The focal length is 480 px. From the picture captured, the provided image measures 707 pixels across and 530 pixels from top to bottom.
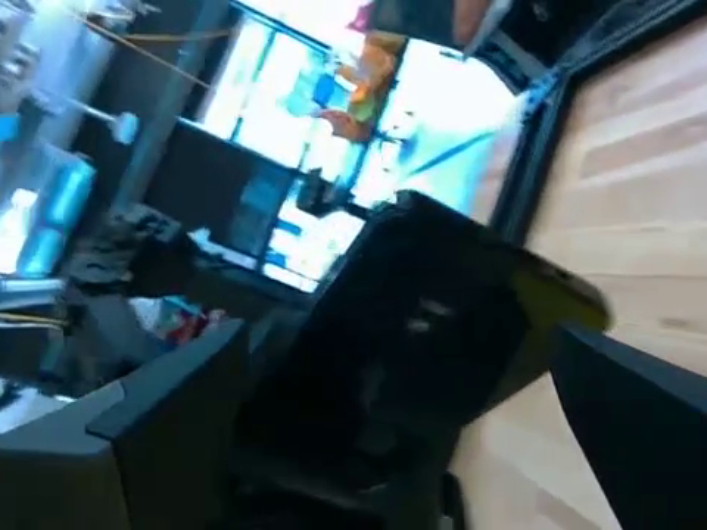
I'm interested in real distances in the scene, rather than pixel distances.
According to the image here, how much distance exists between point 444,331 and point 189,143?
4099mm

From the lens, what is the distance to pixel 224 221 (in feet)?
12.937

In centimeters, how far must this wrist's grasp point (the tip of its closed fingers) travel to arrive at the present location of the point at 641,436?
4.7

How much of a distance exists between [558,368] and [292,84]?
413.2 cm

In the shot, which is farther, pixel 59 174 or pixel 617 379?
pixel 59 174

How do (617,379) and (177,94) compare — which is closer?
(617,379)

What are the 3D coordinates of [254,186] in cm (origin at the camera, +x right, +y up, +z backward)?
(-80.7, 64.1, -394.1)

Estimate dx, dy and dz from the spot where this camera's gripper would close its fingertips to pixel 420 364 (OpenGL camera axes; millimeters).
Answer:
(7, -12, -36)

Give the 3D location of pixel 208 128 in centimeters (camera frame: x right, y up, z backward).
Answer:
(-116.6, 109.7, -389.8)

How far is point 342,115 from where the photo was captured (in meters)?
2.843

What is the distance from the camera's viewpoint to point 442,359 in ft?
0.472

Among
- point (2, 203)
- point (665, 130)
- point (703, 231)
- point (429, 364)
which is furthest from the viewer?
point (2, 203)

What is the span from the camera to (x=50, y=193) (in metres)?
3.730

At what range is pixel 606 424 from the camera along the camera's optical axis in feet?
0.281

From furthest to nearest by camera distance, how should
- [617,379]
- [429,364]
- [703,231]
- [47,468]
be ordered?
[703,231] → [429,364] → [617,379] → [47,468]

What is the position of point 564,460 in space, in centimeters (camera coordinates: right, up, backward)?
(16.6, -15.3, -37.1)

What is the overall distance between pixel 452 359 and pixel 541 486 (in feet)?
1.017

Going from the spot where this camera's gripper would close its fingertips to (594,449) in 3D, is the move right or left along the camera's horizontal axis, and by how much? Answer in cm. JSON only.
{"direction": "right", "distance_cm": 3.2}

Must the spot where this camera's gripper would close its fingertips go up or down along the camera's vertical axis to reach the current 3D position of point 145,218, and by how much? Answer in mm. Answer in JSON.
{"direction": "up", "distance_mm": 63}

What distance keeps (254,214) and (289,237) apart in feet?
1.316

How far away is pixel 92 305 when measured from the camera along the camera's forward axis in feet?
1.245

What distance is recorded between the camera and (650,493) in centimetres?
7.5

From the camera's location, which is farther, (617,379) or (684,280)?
(684,280)

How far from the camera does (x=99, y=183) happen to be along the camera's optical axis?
3.868 meters

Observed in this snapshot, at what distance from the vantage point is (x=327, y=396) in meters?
0.152

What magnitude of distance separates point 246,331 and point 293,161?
4005 mm
